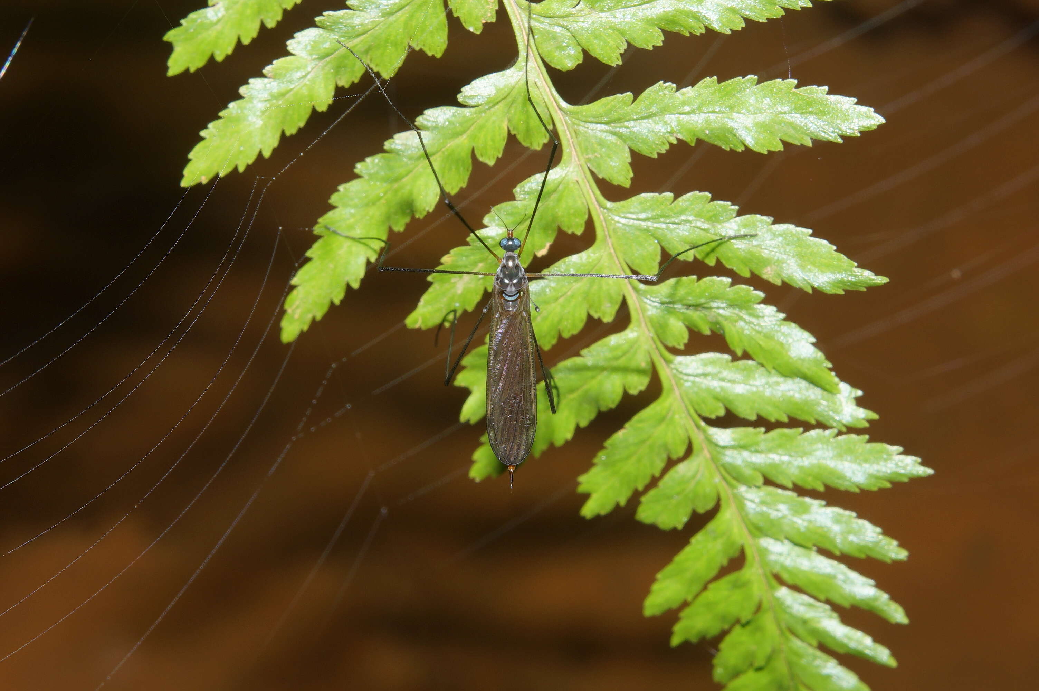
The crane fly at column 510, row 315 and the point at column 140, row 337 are 3 cm apart.
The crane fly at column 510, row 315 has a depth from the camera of 5 cm.
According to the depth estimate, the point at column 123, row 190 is 6 cm from the camera.
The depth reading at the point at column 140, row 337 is 6 cm.
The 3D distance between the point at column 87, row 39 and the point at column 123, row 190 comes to 1 cm.
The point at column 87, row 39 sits 5 cm from the camera.
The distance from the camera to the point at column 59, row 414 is 6 cm.
